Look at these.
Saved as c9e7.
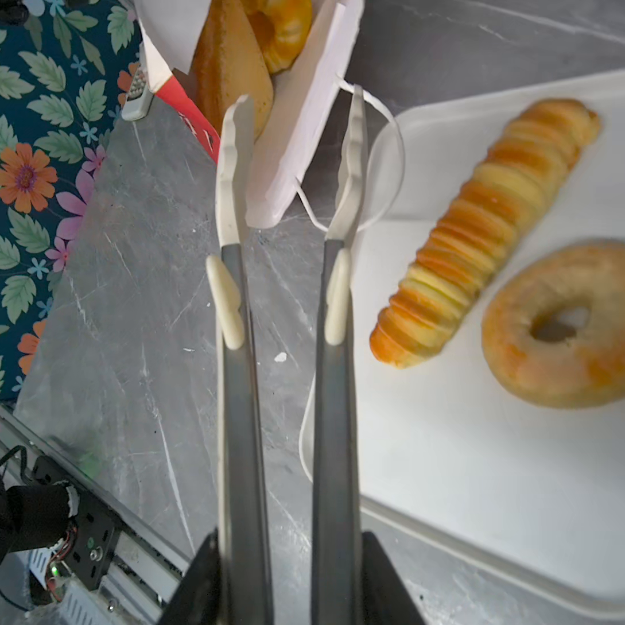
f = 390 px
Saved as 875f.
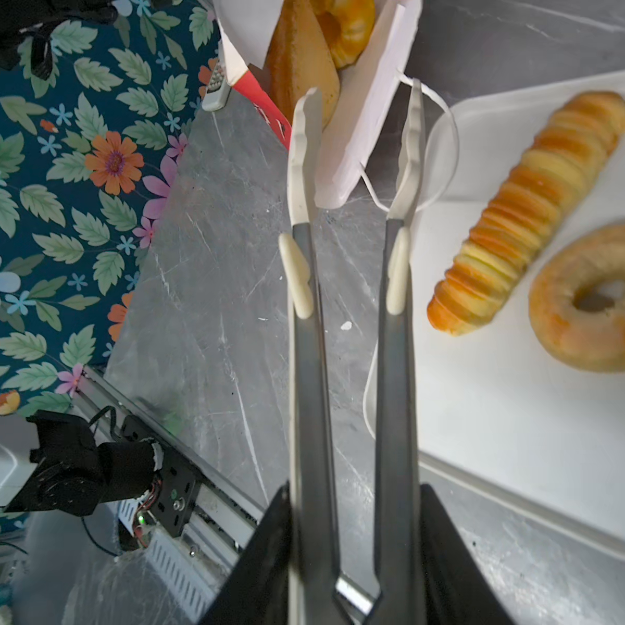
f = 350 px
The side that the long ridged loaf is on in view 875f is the right.
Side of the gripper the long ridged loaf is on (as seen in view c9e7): right
